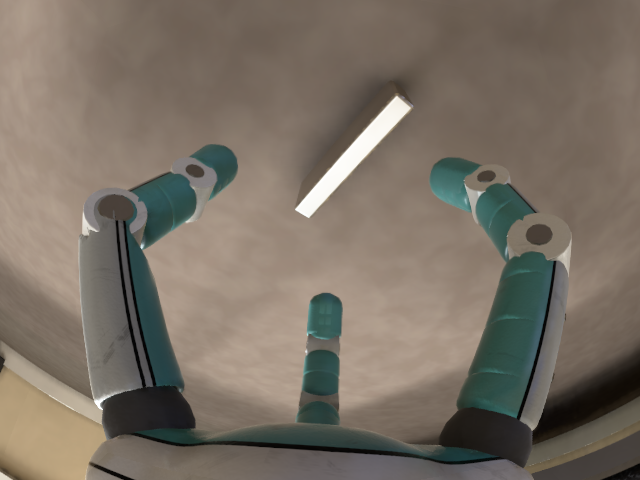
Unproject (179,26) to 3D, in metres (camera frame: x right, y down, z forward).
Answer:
(-0.118, -0.179, 0.203)

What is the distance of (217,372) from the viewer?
645mm

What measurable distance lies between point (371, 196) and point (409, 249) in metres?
0.08

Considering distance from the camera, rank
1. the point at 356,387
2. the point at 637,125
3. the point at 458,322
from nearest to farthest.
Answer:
the point at 637,125 → the point at 458,322 → the point at 356,387

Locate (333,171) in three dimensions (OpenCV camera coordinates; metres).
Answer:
(0.010, -0.053, 0.239)

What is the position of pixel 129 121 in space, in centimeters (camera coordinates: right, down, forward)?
(-19.4, -12.1, 26.5)

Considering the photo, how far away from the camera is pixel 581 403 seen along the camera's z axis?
0.76 meters

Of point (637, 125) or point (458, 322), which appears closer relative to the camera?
point (637, 125)

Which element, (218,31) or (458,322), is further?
(458,322)

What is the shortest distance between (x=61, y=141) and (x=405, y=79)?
39.0cm

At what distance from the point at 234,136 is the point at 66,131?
0.22 metres

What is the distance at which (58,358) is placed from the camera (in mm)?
927

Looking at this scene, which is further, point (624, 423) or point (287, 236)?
point (624, 423)

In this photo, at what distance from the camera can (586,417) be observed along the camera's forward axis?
94.0 cm

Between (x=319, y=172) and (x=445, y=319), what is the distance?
307 millimetres

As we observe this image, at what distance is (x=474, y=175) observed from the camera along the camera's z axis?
0.10m

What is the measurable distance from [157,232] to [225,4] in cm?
21.7

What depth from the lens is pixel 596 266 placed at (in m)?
0.33

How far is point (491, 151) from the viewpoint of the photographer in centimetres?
25.4

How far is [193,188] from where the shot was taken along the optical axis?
91 millimetres

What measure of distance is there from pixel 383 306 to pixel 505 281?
366 millimetres

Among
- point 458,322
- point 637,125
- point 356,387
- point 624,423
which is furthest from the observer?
point 624,423

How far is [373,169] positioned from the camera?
28.3 cm
